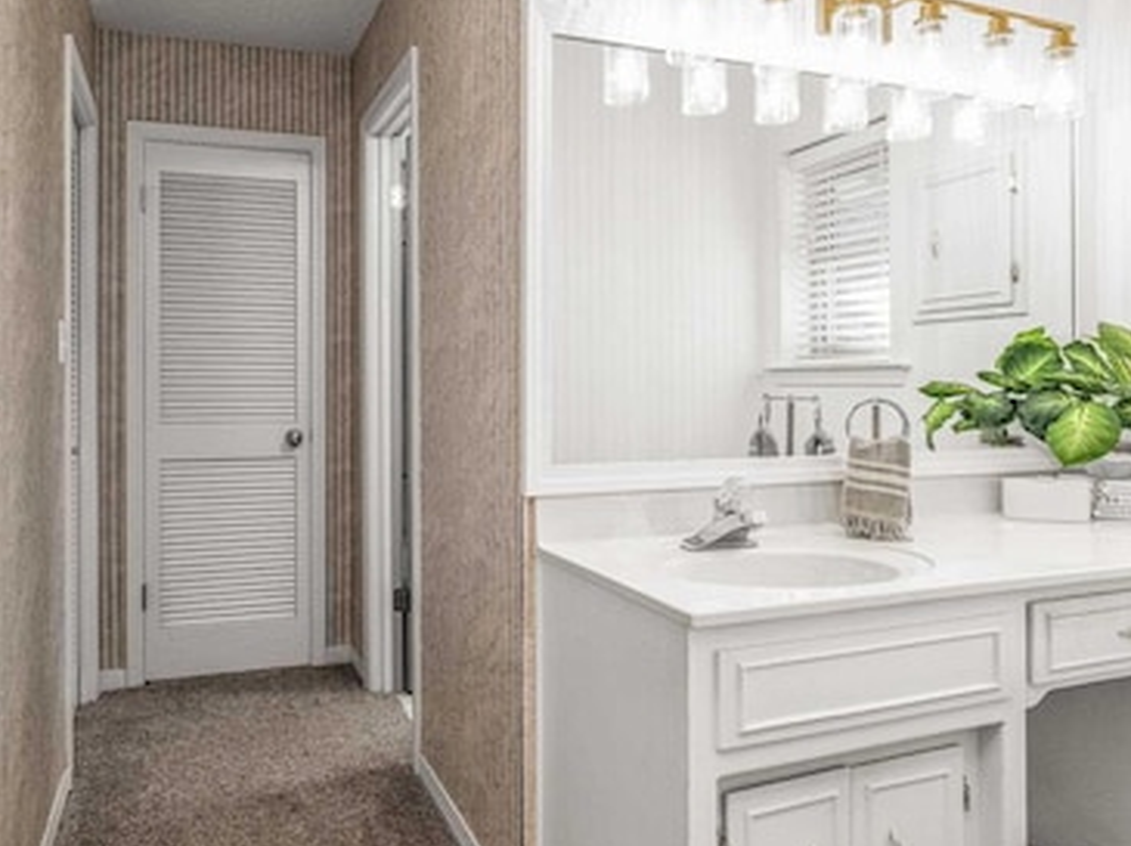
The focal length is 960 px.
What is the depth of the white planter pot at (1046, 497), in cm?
221.7
